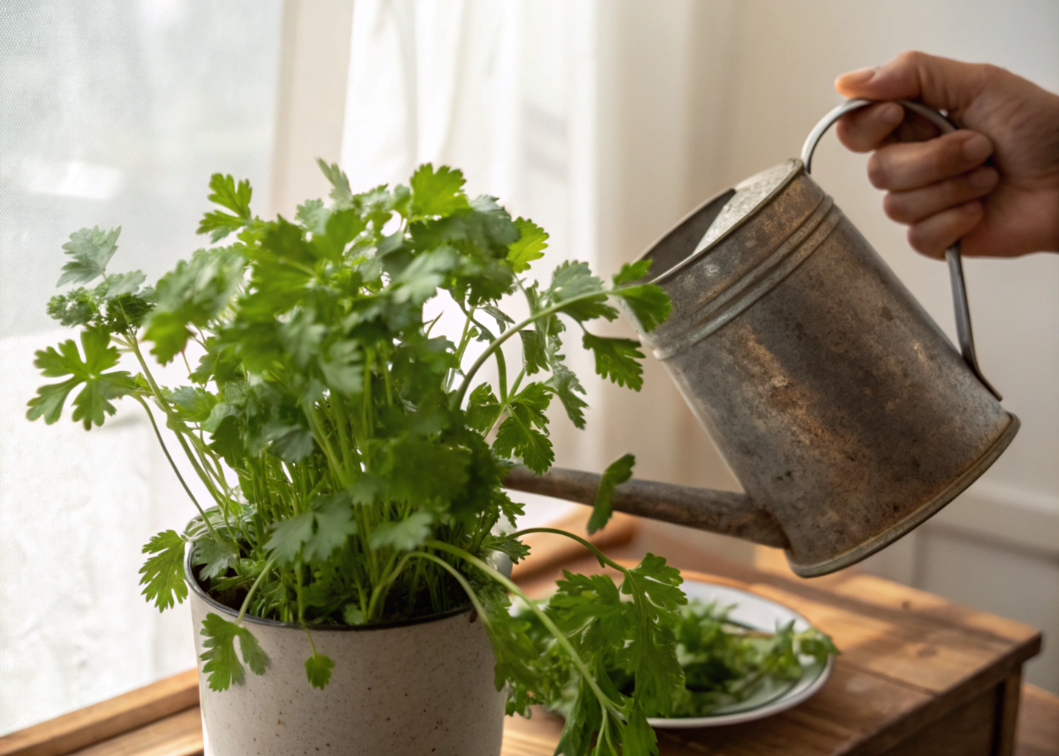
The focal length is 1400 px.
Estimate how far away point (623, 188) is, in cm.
128.8
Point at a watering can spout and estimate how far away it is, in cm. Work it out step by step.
Pixel: (661, 502)
Edges: (508, 472), (782, 530)
Size in the image = sqrt((782 - 508)^2 + (530 - 472)^2) = 280 px
Physical size ≈ 15.1 cm
Distance = focal length * physical size / size in the image = 1400 * 15.1 / 280 = 75.5 cm
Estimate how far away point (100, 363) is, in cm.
58.8
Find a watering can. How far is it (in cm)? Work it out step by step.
Pixel: (809, 375)
Edges: (733, 188), (873, 553)
Size in the image = sqrt((873 - 733)^2 + (553 - 188)^2) = 391 px
Physical size ≈ 20.4 cm
Distance = focal length * physical size / size in the image = 1400 * 20.4 / 391 = 73.0 cm
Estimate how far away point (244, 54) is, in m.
0.907
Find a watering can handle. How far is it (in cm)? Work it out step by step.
Pixel: (948, 252)
Edges: (853, 100), (1000, 398)
Size in the image = sqrt((1000 - 853)^2 + (398 - 100)^2) = 332 px
Physical size ≈ 19.4 cm
Distance = focal length * physical size / size in the image = 1400 * 19.4 / 332 = 81.8 cm
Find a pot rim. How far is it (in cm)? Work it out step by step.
Pixel: (298, 626)
Edges: (185, 581), (468, 611)
Size in the image = sqrt((468 - 185)^2 + (611 - 581)^2) = 285 px
Physical size ≈ 12.2 cm
Distance = focal length * physical size / size in the image = 1400 * 12.2 / 285 = 59.9 cm
